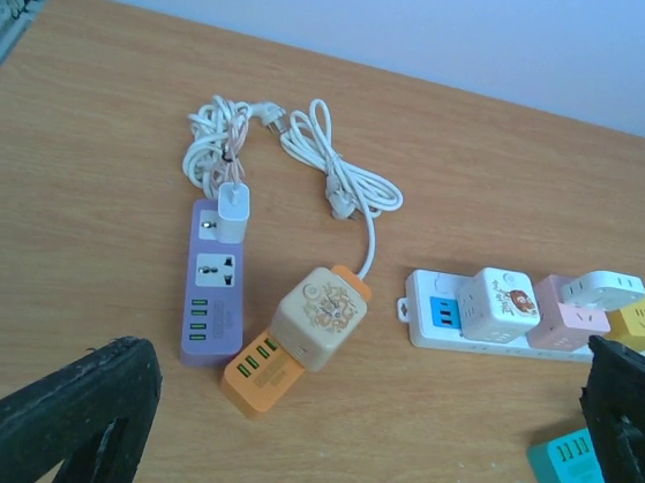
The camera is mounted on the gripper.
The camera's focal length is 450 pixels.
Query: Give the straight-line distance between the beige adapter and the tool tip. Tell me briefly.
Result: 26.8 cm.
